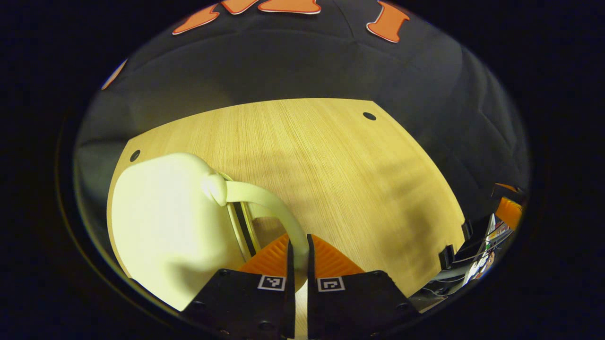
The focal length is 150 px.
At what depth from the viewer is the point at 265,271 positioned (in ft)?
0.241

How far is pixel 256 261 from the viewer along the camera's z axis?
84 millimetres
